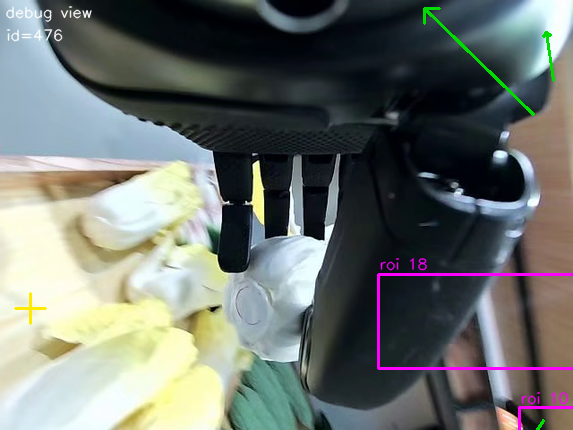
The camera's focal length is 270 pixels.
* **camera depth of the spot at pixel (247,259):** 6 inches
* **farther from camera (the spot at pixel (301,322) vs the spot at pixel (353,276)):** The spot at pixel (301,322)
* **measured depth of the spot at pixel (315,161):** 6 inches
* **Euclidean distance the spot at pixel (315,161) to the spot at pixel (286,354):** 4 inches
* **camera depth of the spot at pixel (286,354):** 5 inches
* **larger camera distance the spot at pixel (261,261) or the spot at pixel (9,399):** The spot at pixel (9,399)
